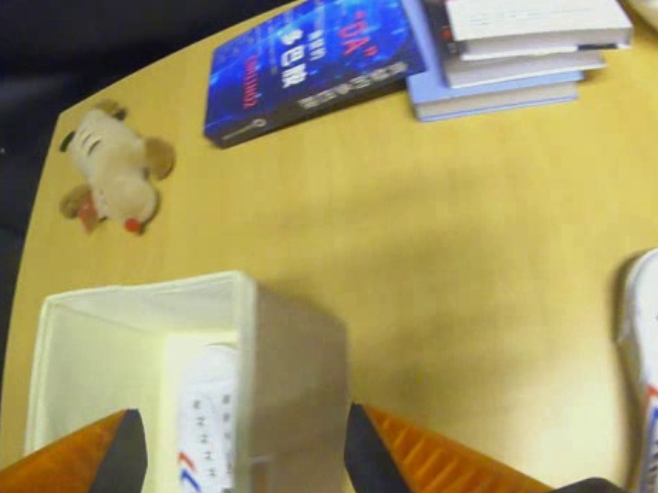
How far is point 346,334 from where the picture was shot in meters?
0.396

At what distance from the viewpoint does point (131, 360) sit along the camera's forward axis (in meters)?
0.400

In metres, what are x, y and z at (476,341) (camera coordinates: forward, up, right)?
(0.353, -0.086, 0.120)

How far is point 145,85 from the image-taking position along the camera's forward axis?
68.5 cm

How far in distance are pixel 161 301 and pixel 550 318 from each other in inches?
11.57

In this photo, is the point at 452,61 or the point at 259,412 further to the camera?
the point at 452,61

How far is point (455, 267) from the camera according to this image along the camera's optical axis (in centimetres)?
38.3

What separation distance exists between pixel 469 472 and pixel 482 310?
0.271m

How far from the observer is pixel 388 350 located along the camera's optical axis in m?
0.380

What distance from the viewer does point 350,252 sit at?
428 mm

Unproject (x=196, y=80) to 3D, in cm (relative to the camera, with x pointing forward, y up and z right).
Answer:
(63.1, 28.4, -18.9)

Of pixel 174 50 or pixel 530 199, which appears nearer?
pixel 530 199

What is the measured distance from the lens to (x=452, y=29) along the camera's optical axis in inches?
14.18

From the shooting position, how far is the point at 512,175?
389 millimetres

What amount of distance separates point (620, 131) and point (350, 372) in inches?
13.69

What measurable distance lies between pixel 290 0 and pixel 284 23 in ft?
0.575

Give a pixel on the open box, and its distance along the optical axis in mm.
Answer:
(289,411), 272 mm

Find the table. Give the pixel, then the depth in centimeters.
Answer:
(459, 228), 39.3 centimeters

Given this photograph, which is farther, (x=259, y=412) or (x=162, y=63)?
(x=162, y=63)
